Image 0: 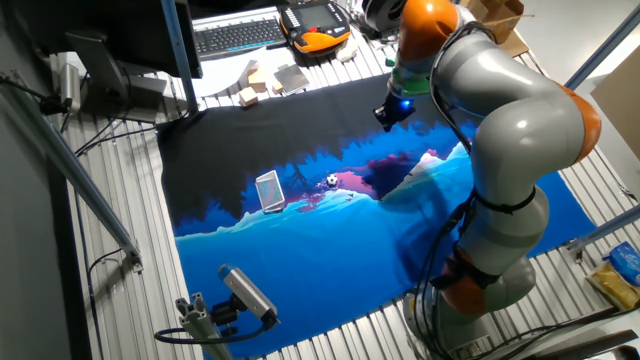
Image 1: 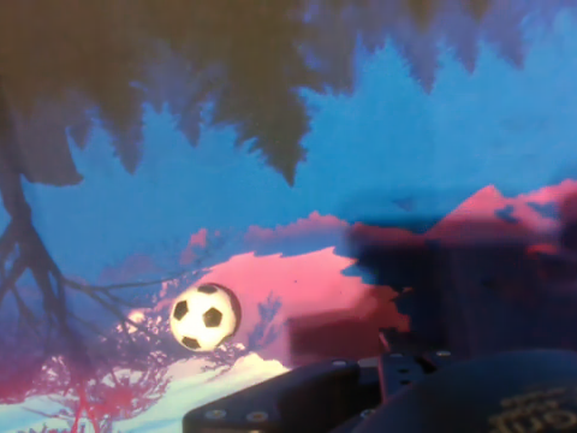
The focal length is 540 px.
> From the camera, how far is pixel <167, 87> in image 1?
0.261 m
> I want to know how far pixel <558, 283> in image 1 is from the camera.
0.254 m
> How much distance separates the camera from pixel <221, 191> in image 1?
0.266 m
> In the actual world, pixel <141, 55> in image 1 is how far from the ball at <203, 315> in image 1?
0.129 m
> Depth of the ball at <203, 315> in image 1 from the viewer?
0.275 m
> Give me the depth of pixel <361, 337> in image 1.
0.271 m
